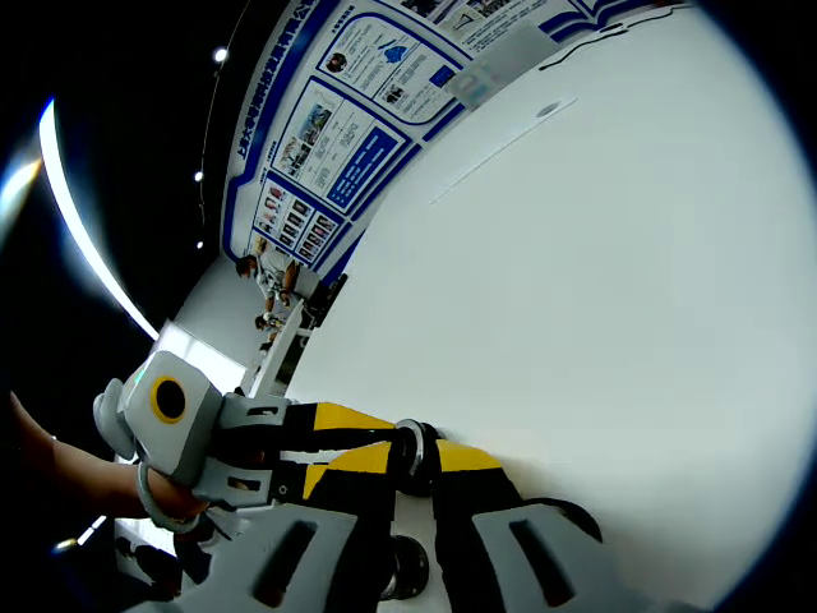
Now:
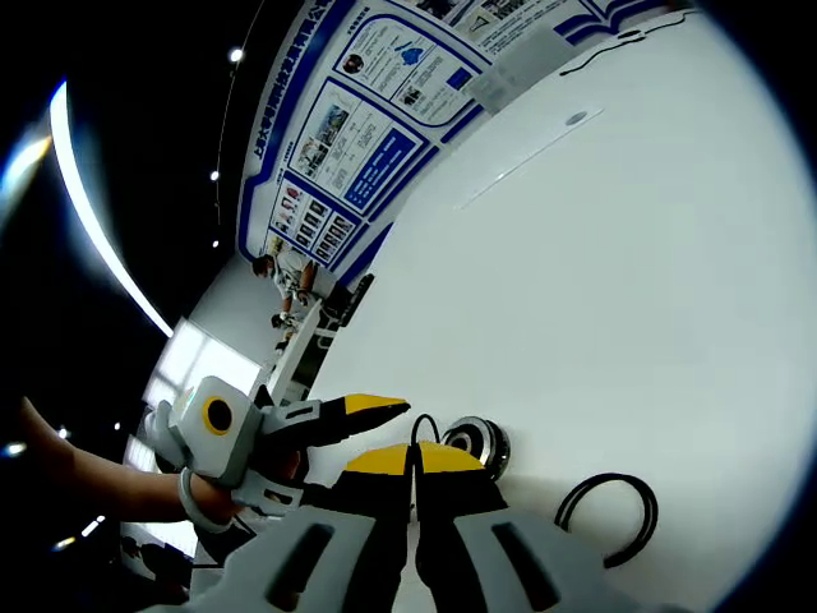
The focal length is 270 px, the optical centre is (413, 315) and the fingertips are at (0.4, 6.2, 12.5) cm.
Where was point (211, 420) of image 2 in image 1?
[160, 406]
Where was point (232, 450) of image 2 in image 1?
[186, 442]
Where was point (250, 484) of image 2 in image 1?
[209, 480]
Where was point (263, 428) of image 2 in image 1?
[222, 418]
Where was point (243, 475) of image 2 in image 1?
[199, 472]
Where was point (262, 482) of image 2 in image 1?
[223, 472]
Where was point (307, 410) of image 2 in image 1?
[272, 409]
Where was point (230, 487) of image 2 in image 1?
[187, 485]
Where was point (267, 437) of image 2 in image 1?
[226, 430]
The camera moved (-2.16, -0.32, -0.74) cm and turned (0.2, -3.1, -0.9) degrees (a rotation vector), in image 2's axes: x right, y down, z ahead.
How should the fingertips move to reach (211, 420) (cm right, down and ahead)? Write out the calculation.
Match in image 1: (160, 406)
Lens distortion: too large to triangulate
Depth by eye ~ 13.3 cm
Right of the camera ~ -13.6 cm
Down from the camera ~ 7.1 cm
Offset = (right, down, depth) - fingertips = (-13.6, 7.1, 13.3) - (0.4, 6.2, 12.5) = (-14.0, 0.9, 0.8) cm
Between the fingers? no
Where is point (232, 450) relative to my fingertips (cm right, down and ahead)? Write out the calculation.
Match in image 1: (186, 442)
Lens distortion: too large to triangulate
Depth by eye ~ 13.7 cm
Right of the camera ~ -12.3 cm
Down from the camera ~ 9.2 cm
Offset = (right, down, depth) - fingertips = (-12.3, 9.2, 13.7) - (0.4, 6.2, 12.5) = (-12.7, 3.0, 1.2) cm
Between the fingers? no
